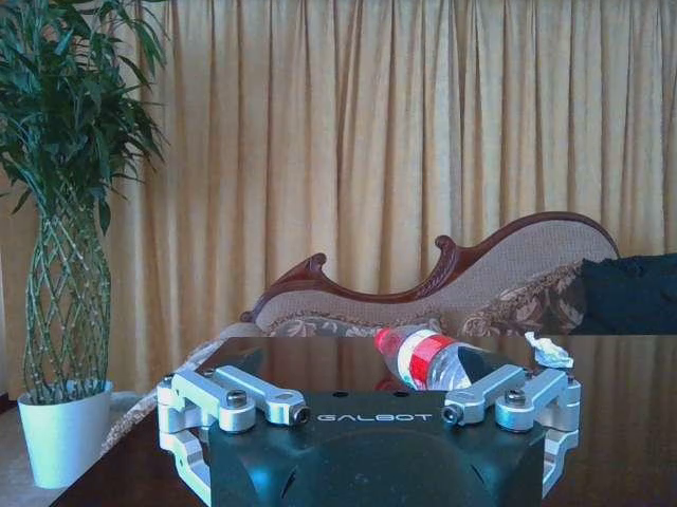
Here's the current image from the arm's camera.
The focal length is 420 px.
Looking through the camera, point (145,66) is about 2.22 meters away.
Between point (399,235) and point (69,409), the one that lies farther from the camera is point (399,235).
Point (216,271) lies at roughly 2.30 meters from the camera.
Ranking point (364,228) and point (77,219) by depth, the farther comes out as point (364,228).
